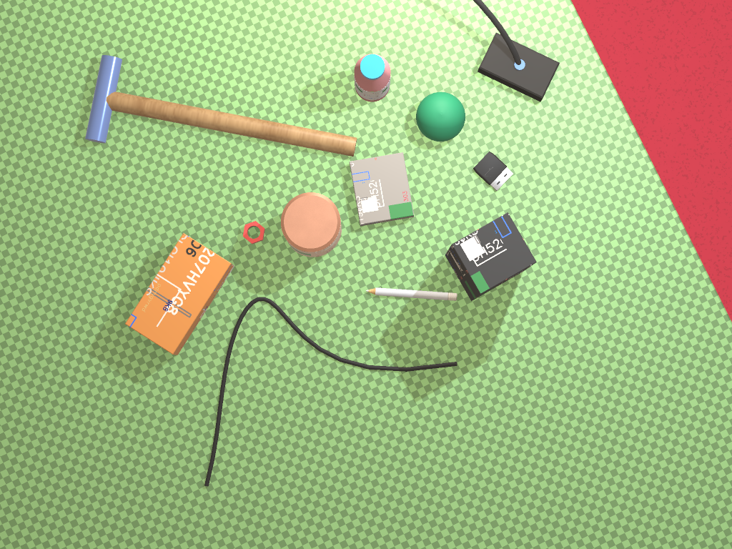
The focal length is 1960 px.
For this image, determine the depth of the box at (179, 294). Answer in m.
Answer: 2.46
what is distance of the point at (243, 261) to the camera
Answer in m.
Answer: 2.52
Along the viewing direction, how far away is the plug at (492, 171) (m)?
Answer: 2.52
